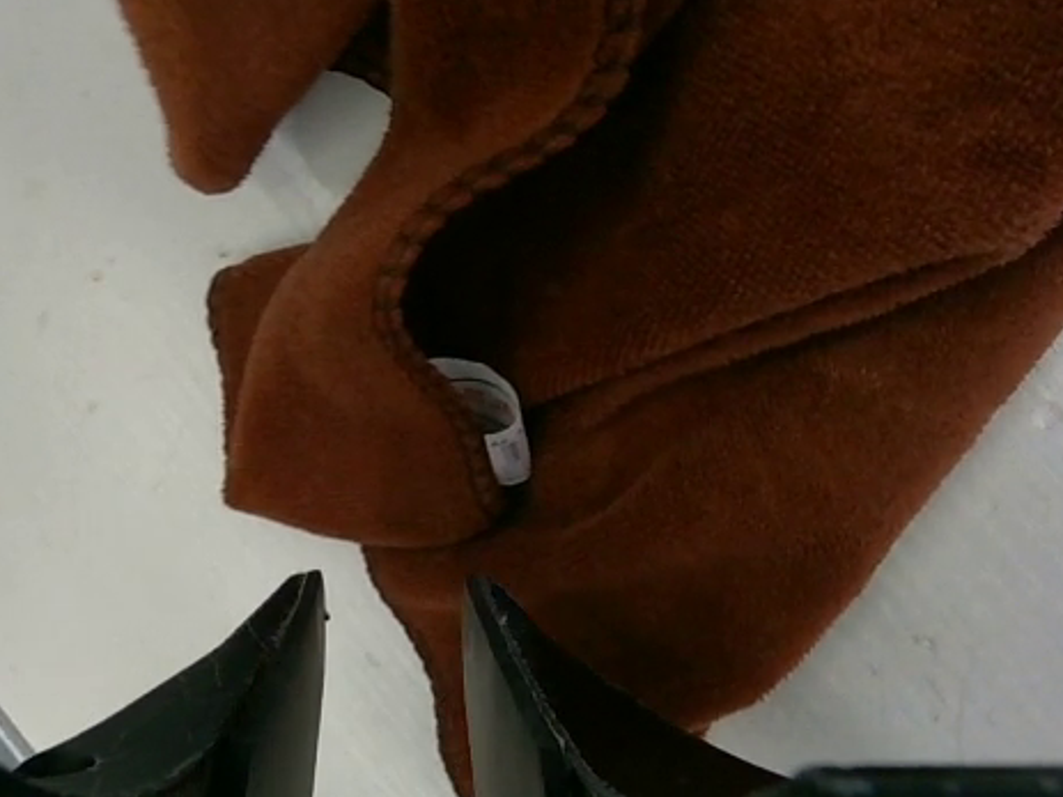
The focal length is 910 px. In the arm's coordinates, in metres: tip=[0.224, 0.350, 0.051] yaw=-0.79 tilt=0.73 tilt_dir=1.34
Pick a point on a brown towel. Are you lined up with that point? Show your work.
Brown towel: at (756, 191)
Spot straight below the gripper: (448, 551)
Offset right in the image ≈ 0.051 m
Offset up in the image ≈ 0.064 m
Image right, in the arm's axes = (cos(yaw), sin(yaw)) = (cos(-0.79), sin(-0.79)) = (0.704, -0.710)
Image up, in the arm's axes = (-sin(yaw), cos(yaw)) = (0.710, 0.704)
Move = offset right · image right + offset up · image up = 0.051 · (0.704, -0.710) + 0.064 · (0.710, 0.704) = (0.081, 0.009) m
New position = tip + move = (0.224, 0.350) + (0.081, 0.009) = (0.305, 0.359) m
Distance to move = √(0.081² + 0.009²) = 0.081 m
Lined up (within 0.02 m)? 0.081 ≥ 0.02, so no
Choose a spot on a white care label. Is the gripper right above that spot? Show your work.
White care label: at (490, 398)
Spot straight below the gripper: (448, 551)
Offset right in the image ≈ 0.013 m
Offset up in the image ≈ 0.033 m
Image right, in the arm's axes = (cos(yaw), sin(yaw)) = (cos(-0.79), sin(-0.79)) = (0.704, -0.710)
Image up, in the arm's axes = (-sin(yaw), cos(yaw)) = (0.710, 0.704)
Move = offset right · image right + offset up · image up = 0.013 · (0.704, -0.710) + 0.033 · (0.710, 0.704) = (0.033, 0.014) m
New position = tip + move = (0.224, 0.350) + (0.033, 0.014) = (0.257, 0.364) m
Distance to move = √(0.033² + 0.014²) = 0.036 m
Lined up (within 0.02 m)? 0.036 ≥ 0.02, so no
